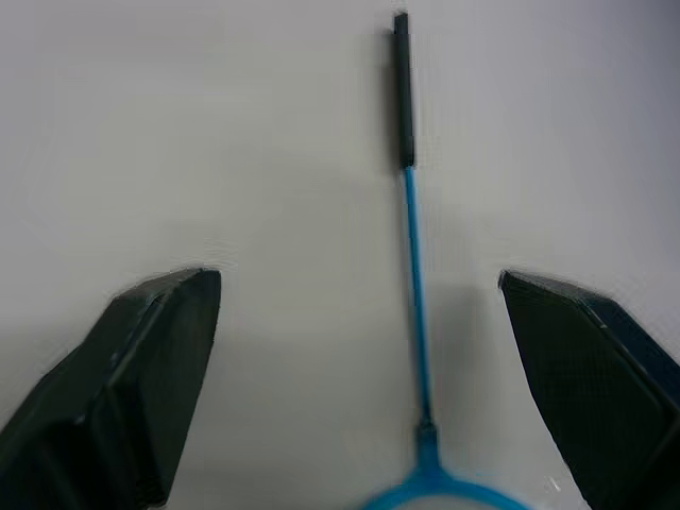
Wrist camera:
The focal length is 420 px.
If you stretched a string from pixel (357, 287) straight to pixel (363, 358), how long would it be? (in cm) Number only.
1.8

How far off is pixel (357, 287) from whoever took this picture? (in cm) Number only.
10.7

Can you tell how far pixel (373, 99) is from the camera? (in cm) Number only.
11.3

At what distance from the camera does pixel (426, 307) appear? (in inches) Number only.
4.3

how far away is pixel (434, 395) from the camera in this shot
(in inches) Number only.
4.1

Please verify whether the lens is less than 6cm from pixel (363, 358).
No

